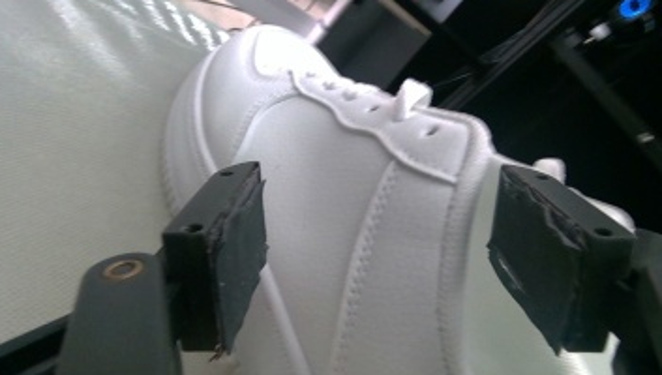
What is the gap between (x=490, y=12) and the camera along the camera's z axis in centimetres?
134.3

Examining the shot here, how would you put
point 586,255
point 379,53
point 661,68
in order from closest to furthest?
point 586,255 < point 661,68 < point 379,53

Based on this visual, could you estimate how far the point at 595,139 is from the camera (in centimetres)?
111.3

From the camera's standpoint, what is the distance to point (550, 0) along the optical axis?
3.907 feet

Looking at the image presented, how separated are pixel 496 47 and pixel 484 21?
0.117 meters

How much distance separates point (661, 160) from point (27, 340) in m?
1.207

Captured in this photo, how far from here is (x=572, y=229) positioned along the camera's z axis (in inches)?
3.01

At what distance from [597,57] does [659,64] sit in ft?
0.505

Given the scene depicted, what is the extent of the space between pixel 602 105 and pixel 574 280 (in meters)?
1.207

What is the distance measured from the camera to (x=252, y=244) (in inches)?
3.78

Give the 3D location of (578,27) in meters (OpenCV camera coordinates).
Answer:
(0.717, -0.465, 1.142)

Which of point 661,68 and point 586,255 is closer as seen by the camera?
point 586,255

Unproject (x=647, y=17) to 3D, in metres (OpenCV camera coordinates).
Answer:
(0.856, -0.459, 1.055)

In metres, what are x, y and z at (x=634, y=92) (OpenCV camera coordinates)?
(0.850, -0.265, 1.090)

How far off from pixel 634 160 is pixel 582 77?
0.265 meters

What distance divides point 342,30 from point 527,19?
2.784 feet

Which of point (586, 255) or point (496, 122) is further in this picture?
point (496, 122)

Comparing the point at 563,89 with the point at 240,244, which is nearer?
the point at 240,244

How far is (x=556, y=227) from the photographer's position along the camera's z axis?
0.266 feet

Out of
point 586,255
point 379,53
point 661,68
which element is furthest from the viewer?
point 379,53

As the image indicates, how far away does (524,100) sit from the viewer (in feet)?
4.124

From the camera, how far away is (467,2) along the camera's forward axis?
1.375 metres

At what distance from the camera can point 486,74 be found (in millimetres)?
1276
